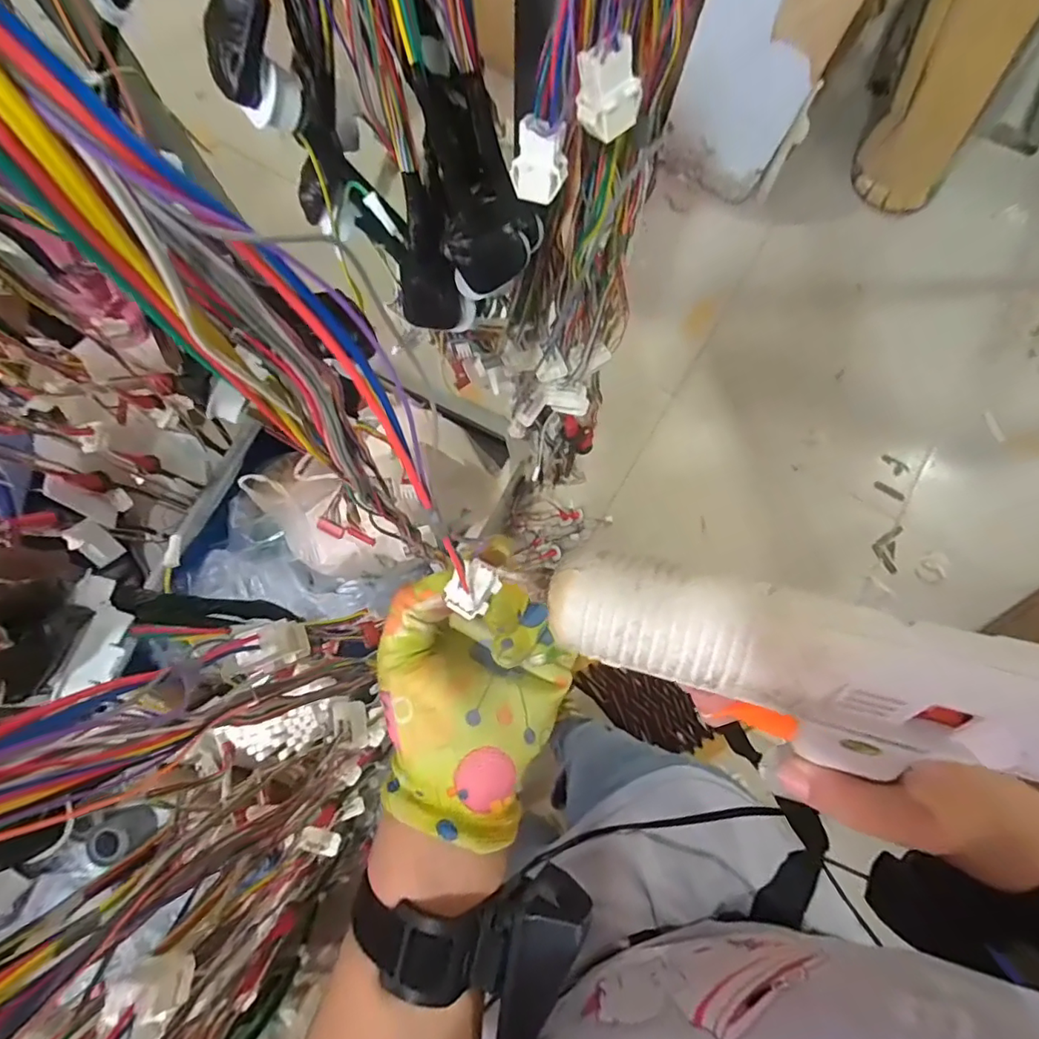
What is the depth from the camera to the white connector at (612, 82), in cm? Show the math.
Edge pixels: (605, 41), (605, 145)
True size parallel to the image plane ≈ 4.5 cm
Size in the image = 145 − 41 = 104 px
Focal length ≈ 520 px
Depth = focal length × true size / size in the image = 520 × 4.5 / 104 = 22.5 cm
